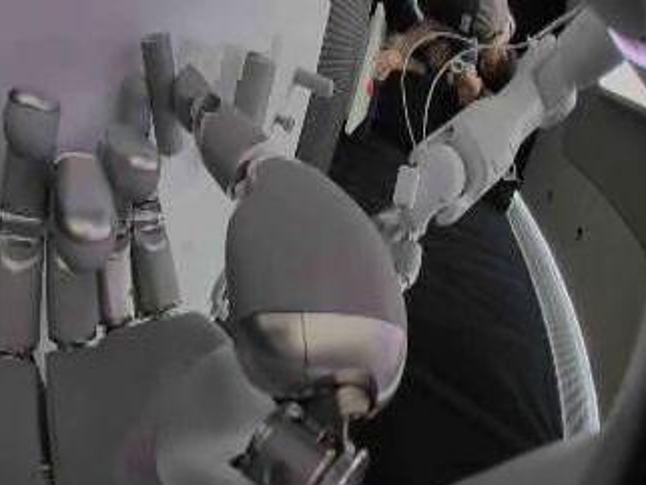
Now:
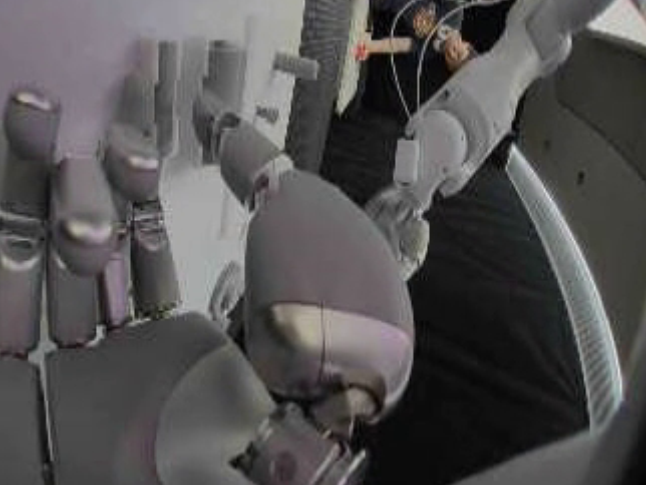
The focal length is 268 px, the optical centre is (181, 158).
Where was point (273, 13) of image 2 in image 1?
[295, 29]
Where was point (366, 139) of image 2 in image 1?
[372, 164]
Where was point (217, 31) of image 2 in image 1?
[245, 40]
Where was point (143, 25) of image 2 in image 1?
[183, 26]
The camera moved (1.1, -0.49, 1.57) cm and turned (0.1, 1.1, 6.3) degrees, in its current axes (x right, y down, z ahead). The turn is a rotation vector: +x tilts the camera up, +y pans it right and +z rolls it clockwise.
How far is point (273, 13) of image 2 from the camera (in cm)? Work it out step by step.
Same point in image 1: (295, 29)
Lens distortion: too large to triangulate
Depth by eye ≈ 23.9 cm
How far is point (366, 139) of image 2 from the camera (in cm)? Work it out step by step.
Same point in image 1: (372, 164)
Lens distortion: too large to triangulate
Depth by eye ≈ 201.3 cm
